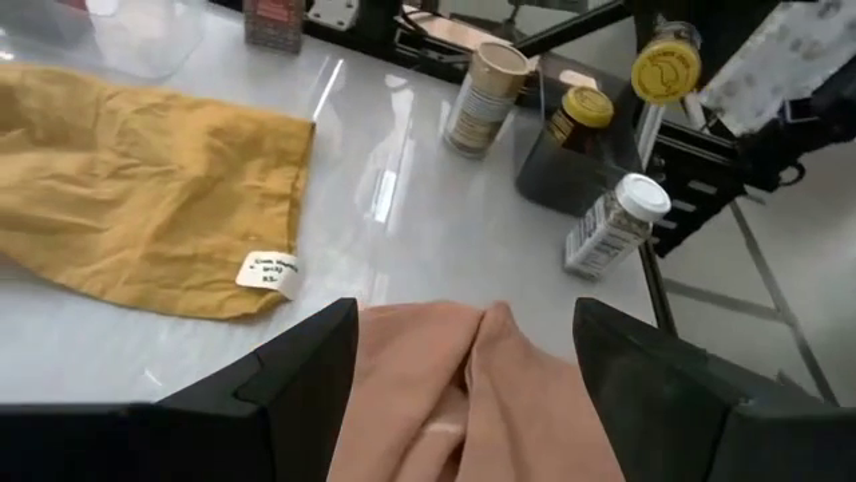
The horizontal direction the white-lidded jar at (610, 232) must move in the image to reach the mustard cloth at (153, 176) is left.
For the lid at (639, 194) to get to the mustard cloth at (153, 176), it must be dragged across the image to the left.
